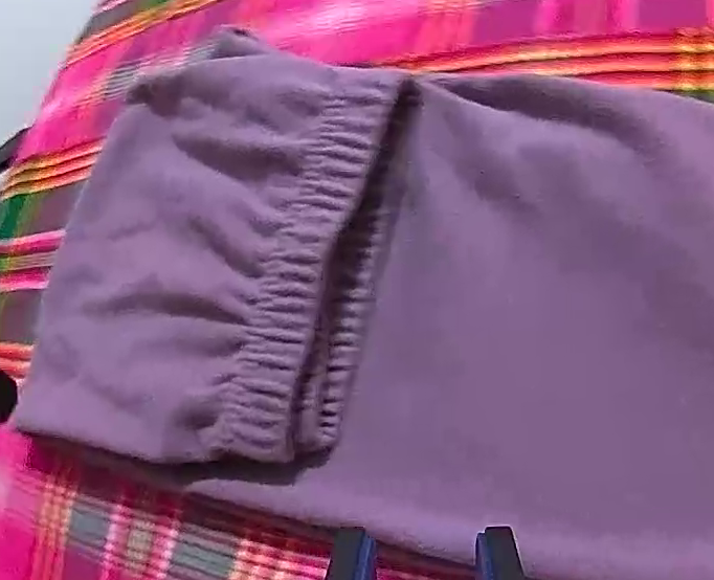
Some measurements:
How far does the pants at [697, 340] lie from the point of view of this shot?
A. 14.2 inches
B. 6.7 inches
B.
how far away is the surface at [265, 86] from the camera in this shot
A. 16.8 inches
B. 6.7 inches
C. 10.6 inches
C.
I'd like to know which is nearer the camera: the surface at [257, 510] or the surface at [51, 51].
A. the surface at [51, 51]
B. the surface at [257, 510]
B.
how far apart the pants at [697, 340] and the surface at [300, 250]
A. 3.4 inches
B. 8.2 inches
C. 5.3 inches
C.
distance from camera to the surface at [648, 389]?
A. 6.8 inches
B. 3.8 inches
A.
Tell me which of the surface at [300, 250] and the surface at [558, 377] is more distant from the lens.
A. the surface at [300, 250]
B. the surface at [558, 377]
A.
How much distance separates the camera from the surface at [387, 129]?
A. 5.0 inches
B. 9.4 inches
B.
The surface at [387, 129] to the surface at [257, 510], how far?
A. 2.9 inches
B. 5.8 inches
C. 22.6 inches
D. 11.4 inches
B.
